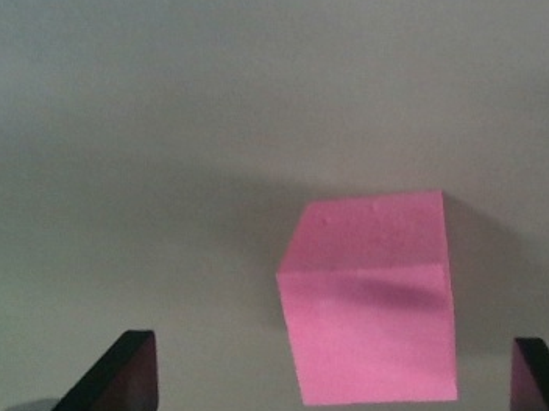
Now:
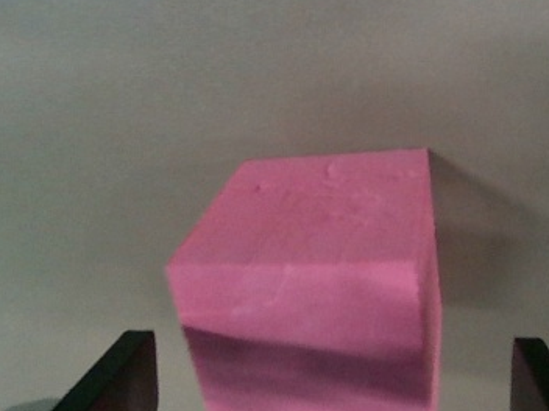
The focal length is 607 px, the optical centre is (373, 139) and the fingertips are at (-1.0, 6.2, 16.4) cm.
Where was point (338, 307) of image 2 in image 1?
[392, 297]
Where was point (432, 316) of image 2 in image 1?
[450, 306]
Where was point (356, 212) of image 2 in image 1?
[398, 235]
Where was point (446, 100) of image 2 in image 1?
[455, 156]
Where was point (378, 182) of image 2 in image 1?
[410, 215]
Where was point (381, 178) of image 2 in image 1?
[411, 211]
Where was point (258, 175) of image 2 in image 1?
[322, 211]
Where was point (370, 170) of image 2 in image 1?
[403, 206]
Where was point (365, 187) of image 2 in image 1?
[402, 218]
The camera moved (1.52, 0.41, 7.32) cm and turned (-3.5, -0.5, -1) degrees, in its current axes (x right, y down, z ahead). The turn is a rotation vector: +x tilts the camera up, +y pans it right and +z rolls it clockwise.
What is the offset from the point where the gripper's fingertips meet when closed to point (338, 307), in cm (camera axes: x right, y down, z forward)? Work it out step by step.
Same point in image 1: (392, 297)
Lens distortion: small
With the camera's turn undone = (392, 297) rotated by (3.5, 0.5, 1) degrees = (395, 258)
Shift in x = 395 - 338 = 57 px
Pixels from centre = 395 - 373 = 22 px
Depth = (focal length * move right - pixels from centre * move ahead) / shift = (607 * 1.52 - 22 * 7.32) / 57 = (922.64 - 161.04) / 57 = 761.6 / 57 = 13.4 cm
Right of the camera = (x - centre x) * depth / focal length = (338 - 373) * 13.4 / 607 = -0.8 cm
Down from the camera = (y - centre y) * depth / focal length = (307 - 139) * 13.4 / 607 = 3.7 cm
Offset = (right, down, depth) - fingertips = (-0.8, 3.7, 13.4) - (-1.0, 6.2, 16.4) = (0.2, -2.5, -3.0) cm
Between the fingers? no
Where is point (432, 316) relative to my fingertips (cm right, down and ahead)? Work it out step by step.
Same point in image 1: (450, 306)
Lens distortion: small
With the camera's turn undone = (450, 306) rotated by (3.5, 0.5, 1) degrees = (452, 268)
Shift in y = 268 - 316 = -48 px
Pixels from centre = 268 - 139 = 129 px
Depth = (focal length * move down - pixels from centre * move ahead) / shift = (607 * 0.41 - 129 * 7.32) / (-48) = (248.87 - 944.28) / (-48) = -695.41 / (-48) = 14.5 cm
Right of the camera = (x - centre x) * depth / focal length = (432 - 373) * 14.5 / 607 = 1.4 cm
Down from the camera = (y - centre y) * depth / focal length = (316 - 139) * 14.5 / 607 = 4.2 cm
Offset = (right, down, depth) - fingertips = (1.4, 4.2, 14.5) - (-1.0, 6.2, 16.4) = (2.4, -2.0, -1.9) cm
Between the fingers? no
